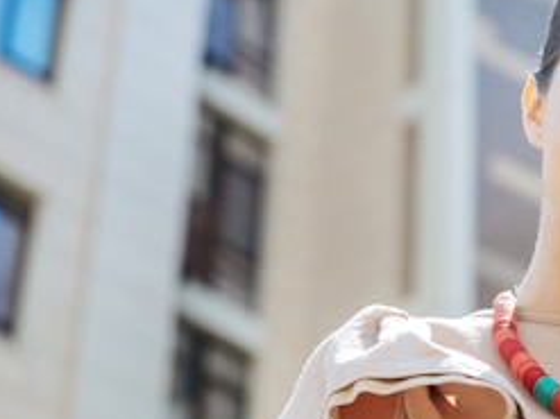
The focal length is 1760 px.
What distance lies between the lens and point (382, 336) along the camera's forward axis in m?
2.29

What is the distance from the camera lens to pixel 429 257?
16.7 metres

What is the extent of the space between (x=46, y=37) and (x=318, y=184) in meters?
4.05

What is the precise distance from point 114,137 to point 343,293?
319 centimetres

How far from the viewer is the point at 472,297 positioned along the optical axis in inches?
648

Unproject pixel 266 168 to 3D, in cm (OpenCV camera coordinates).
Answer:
(-14, -42, 1821)

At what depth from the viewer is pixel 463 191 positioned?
17.0 m

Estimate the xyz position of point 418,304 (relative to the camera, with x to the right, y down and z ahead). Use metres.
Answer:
(1.30, 0.90, 16.54)

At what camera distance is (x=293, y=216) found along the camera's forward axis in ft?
59.5

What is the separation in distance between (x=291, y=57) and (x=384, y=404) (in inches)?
669

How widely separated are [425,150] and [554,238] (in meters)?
15.2

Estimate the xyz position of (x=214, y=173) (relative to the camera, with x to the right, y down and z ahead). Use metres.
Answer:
(-0.64, -0.36, 17.44)

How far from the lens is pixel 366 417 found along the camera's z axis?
2304 millimetres

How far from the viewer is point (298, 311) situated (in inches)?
690

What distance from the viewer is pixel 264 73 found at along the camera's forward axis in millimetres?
18800

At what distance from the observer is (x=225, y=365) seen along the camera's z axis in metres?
16.4

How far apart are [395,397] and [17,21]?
43.4ft
